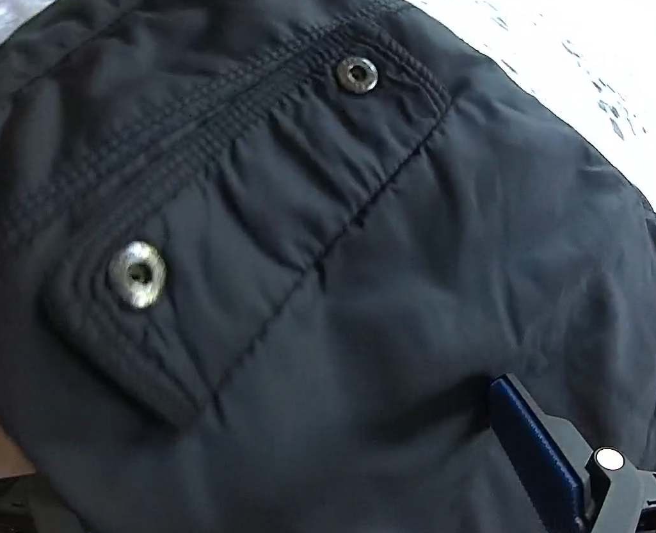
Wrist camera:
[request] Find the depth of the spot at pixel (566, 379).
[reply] 4.6 inches.
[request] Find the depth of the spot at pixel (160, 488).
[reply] 2.7 inches.
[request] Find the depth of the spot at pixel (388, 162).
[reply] 4.1 inches.
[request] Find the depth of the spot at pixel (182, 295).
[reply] 3.1 inches.
